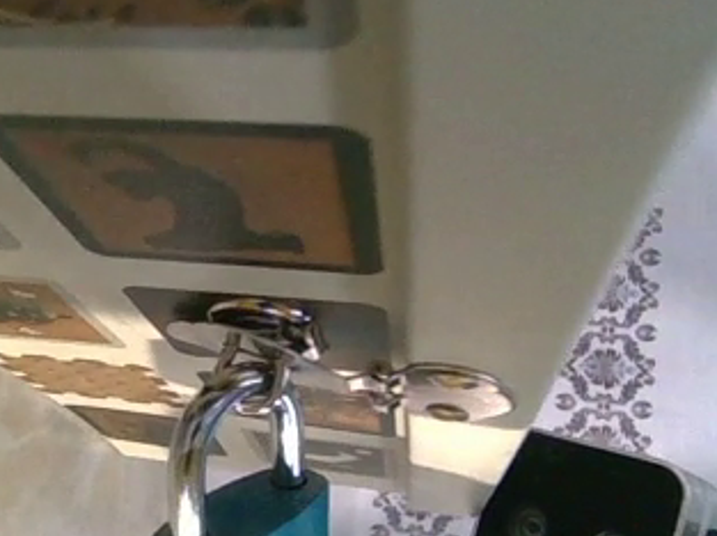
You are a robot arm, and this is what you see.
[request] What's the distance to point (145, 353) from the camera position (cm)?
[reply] 11.4
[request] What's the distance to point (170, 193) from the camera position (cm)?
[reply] 6.8
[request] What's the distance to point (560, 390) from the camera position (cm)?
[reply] 74.1
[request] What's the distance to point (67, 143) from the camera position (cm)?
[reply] 6.2
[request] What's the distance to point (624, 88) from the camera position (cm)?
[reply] 5.0
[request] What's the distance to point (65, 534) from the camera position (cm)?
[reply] 18.1
